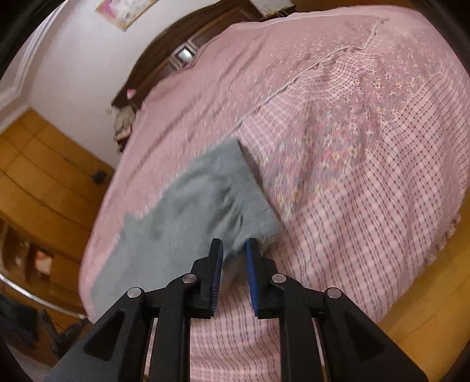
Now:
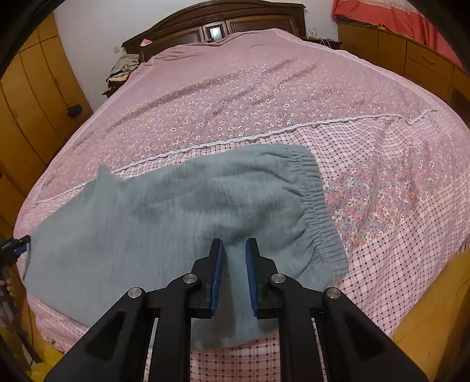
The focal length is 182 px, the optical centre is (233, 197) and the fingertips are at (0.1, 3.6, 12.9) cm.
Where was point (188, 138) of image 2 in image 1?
[174, 168]
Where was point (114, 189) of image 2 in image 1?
[135, 226]
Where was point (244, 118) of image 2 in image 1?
[208, 134]
